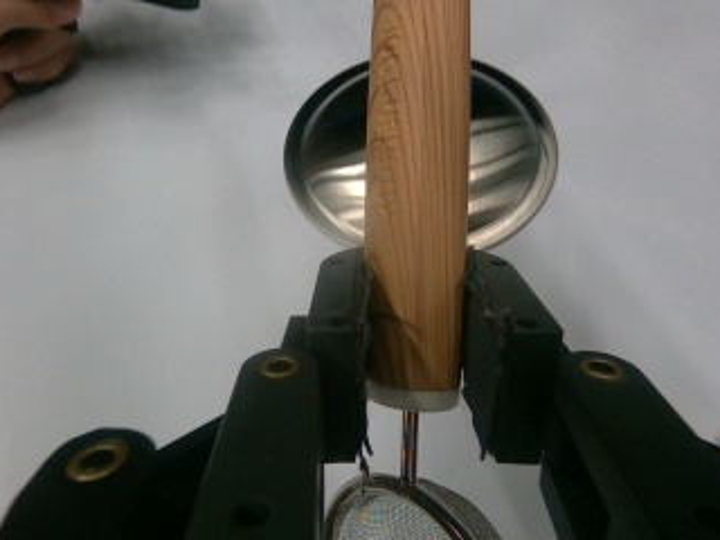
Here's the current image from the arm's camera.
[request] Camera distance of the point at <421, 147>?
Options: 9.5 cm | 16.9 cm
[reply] 9.5 cm
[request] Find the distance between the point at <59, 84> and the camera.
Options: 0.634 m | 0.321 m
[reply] 0.321 m
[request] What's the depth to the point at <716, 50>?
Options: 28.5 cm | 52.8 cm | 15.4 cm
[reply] 28.5 cm
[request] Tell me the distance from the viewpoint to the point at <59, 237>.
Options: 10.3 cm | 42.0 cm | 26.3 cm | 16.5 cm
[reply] 26.3 cm
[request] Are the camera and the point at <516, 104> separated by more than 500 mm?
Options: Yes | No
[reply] No
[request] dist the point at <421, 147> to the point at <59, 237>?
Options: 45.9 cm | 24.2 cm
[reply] 24.2 cm
